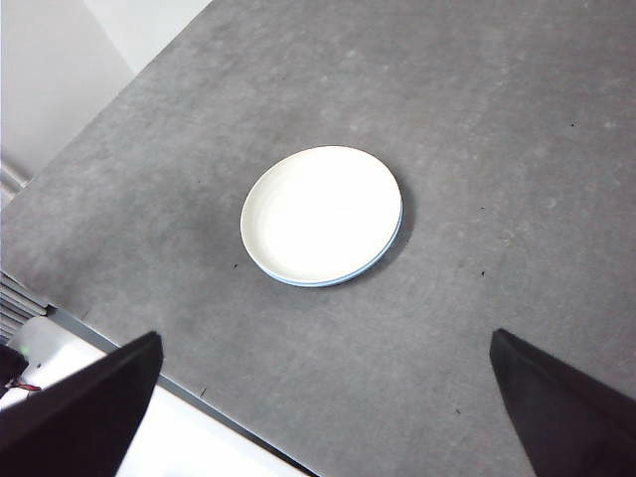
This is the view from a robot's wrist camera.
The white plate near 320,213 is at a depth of 57.2 centimeters.
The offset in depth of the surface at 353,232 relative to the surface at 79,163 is -24.1 centimeters.
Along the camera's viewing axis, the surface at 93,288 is 61.7 centimeters out.
